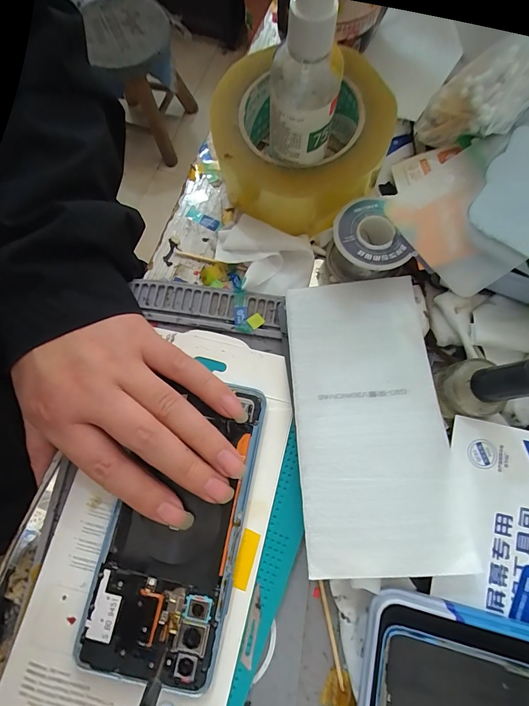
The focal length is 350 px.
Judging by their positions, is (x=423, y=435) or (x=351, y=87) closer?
(x=423, y=435)

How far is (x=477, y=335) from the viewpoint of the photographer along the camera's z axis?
0.215 metres

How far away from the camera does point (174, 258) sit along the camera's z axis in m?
0.261

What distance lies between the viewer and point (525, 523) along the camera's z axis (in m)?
0.185

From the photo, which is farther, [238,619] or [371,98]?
[371,98]

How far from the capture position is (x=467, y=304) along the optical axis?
22.1cm

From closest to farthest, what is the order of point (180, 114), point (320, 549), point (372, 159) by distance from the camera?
point (320, 549), point (372, 159), point (180, 114)

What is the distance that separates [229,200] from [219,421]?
0.556ft

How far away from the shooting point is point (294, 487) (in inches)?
8.29

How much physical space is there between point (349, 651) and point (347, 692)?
2.2 centimetres

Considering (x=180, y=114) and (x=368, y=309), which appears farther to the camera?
(x=180, y=114)

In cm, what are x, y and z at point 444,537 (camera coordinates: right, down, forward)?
(9.1, 9.3, 17.6)

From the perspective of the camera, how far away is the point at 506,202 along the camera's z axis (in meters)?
0.193

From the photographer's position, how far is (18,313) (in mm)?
209

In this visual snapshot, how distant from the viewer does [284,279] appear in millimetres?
249

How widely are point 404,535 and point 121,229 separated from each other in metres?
0.265

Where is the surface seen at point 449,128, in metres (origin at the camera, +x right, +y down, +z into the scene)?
(0.126, -0.153, 0.238)

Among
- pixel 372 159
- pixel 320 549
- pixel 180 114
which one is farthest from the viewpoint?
pixel 180 114

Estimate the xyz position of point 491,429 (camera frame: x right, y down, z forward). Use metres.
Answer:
(0.128, 0.043, 0.196)

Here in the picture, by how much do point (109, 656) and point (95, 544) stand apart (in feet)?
0.179

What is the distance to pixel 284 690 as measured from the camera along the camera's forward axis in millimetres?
191

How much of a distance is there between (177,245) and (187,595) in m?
0.226

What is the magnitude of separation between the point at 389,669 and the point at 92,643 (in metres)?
0.152
